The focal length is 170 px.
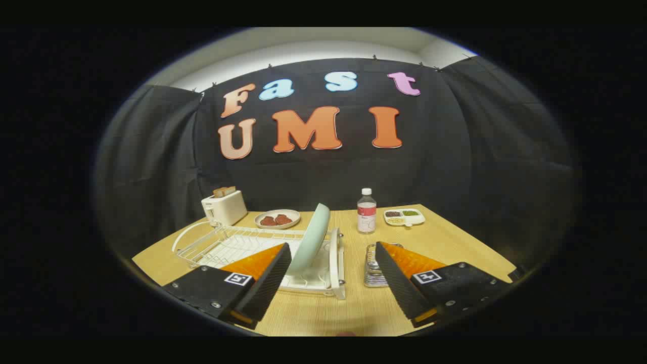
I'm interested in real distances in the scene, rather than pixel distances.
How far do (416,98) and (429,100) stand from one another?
0.09 meters

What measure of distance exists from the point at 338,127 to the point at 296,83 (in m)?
0.39

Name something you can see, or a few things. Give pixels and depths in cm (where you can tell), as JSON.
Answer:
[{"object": "round dish", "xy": [277, 218], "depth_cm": 68.1}, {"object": "white divided dish", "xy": [404, 216], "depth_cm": 59.2}, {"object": "cream toaster", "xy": [224, 207], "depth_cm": 59.2}, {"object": "plate", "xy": [310, 242], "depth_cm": 23.6}, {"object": "clear bottle", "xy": [367, 211]}, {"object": "rack", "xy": [227, 247], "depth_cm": 43.7}]

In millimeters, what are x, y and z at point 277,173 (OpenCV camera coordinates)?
(-256, -94, 835)

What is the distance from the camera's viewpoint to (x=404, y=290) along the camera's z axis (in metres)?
0.08

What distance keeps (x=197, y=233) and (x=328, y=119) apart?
2.859 feet

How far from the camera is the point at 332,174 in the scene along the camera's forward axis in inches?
31.85

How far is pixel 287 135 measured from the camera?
791mm

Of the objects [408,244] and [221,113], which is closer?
[408,244]

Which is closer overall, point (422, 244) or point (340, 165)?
point (422, 244)

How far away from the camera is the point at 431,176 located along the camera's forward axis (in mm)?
755

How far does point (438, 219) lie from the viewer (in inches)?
21.45

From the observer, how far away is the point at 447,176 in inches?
28.72

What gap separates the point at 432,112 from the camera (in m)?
0.69

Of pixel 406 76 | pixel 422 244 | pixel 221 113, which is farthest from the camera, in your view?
pixel 221 113

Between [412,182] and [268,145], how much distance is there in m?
0.79

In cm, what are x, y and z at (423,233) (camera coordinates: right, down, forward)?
(32.4, 17.1, 46.8)

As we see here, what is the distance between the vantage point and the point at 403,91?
2.244 ft
